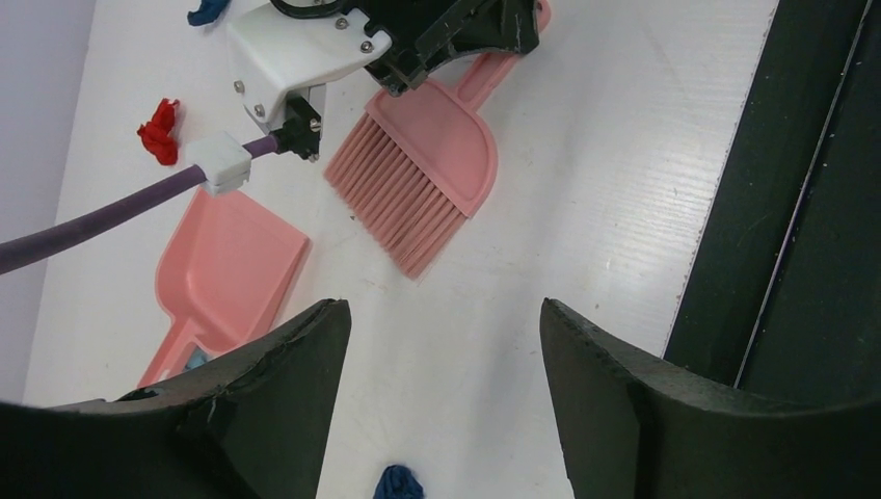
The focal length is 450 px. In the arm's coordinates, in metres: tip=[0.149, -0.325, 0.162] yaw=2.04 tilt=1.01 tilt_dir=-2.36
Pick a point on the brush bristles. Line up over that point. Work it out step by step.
Brush bristles: pixel (399, 208)
Going straight down, the gripper lands at: (549, 295)
Error right in the image ≈ -0.111 m
Error up in the image ≈ 0.063 m
Image right, in the arm's axes = (cos(yaw), sin(yaw)) = (cos(2.04), sin(2.04)) = (-0.452, 0.892)
Image up, in the arm's axes = (-sin(yaw), cos(yaw)) = (-0.892, -0.452)
Move = error right × image right + error up × image up = -0.111 × (-0.452, 0.892) + 0.063 × (-0.892, -0.452) = (-0.006, -0.127) m
Target = tip + move = (0.149, -0.325) + (-0.006, -0.127) = (0.143, -0.452) m
Length of the move = √((-0.006)² + (-0.127)²) = 0.127 m
Lined up before moving (within 0.02 m)? 0.127 ≥ 0.02, so no
